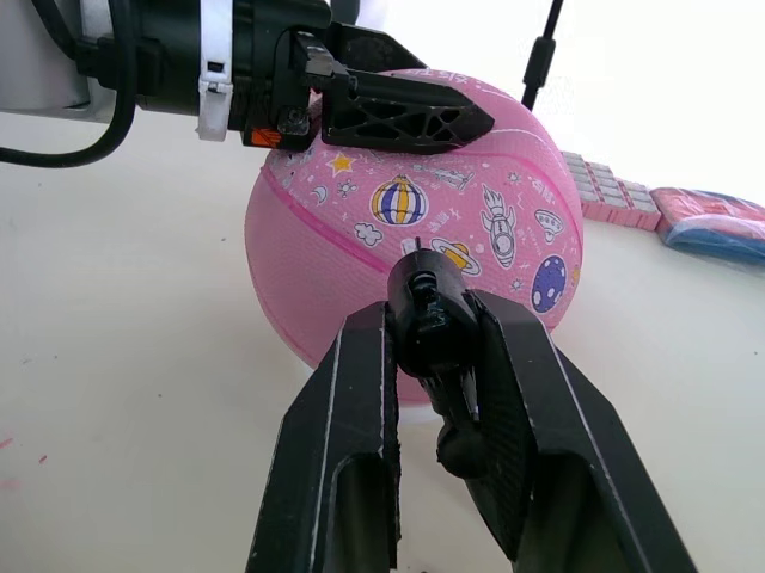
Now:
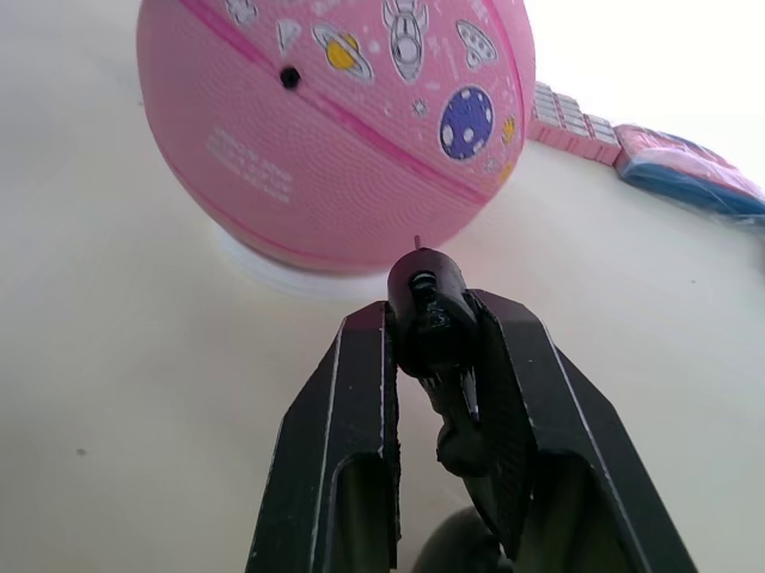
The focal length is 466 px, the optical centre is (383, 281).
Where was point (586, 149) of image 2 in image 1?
[626, 219]
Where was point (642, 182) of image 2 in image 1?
[687, 246]
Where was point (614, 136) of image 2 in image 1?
[653, 202]
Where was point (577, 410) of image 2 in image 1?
on the gripper
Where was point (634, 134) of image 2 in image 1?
[672, 198]
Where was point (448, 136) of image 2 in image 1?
[537, 298]
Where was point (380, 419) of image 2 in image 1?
on the gripper
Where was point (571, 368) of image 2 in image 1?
on the gripper
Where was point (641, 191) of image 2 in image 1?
[687, 254]
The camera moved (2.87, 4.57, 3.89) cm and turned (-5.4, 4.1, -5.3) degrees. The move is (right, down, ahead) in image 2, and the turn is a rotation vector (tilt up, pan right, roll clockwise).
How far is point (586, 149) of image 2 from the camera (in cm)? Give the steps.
In image 1: (626, 219)
Lens distortion: small
With the camera's turn undone = (626, 219) rotated by (5.4, -4.1, 5.3) degrees = (595, 198)
Disparity in y = 198 - 149 = 49 px
Pixels from centre = 198 - 281 = -83 px
Depth = (focal length × move down - pixels from centre × move ahead) / disparity = (466 × 4.57 - (-83) × 3.89) / 49 = (2129.62 - (-322.87)) / 49 = 2452.49 / 49 = 50.1 cm
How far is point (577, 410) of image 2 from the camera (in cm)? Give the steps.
In image 1: it moves with the camera, so can't triangulate
Estimated depth ≈ 6.4 cm
